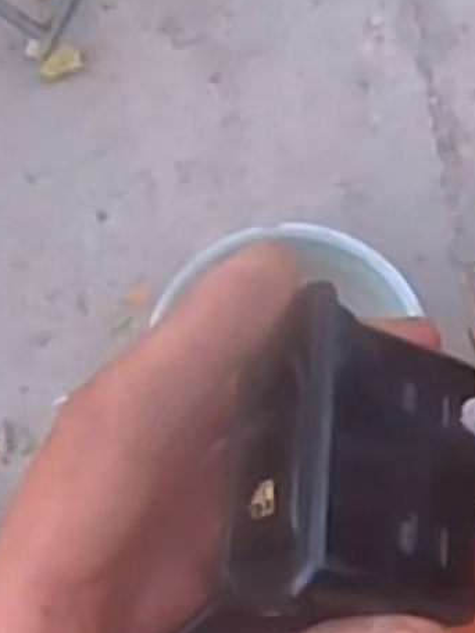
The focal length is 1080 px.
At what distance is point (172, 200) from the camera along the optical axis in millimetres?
1542

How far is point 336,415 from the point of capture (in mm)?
170

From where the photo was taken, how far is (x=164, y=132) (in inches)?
60.94

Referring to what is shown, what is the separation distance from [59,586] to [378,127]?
4.555 feet

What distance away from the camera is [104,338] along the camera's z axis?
154.6 cm

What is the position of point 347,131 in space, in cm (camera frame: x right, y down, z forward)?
(15.6, -25.9, 152.0)

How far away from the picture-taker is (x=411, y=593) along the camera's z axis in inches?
6.60

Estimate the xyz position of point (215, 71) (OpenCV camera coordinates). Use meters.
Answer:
(-0.029, -0.345, 1.541)

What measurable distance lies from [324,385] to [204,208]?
138.0 cm

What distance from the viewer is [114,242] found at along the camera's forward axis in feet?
5.12

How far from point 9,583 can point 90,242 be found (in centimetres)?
140.6

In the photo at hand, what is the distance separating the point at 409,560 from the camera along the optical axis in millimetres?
168

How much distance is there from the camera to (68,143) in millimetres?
1568

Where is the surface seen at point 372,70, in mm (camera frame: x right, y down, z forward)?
(190, -344, 1515)

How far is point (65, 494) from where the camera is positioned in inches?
6.99

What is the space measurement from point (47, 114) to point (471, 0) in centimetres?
61.5

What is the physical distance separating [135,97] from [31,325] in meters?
0.36
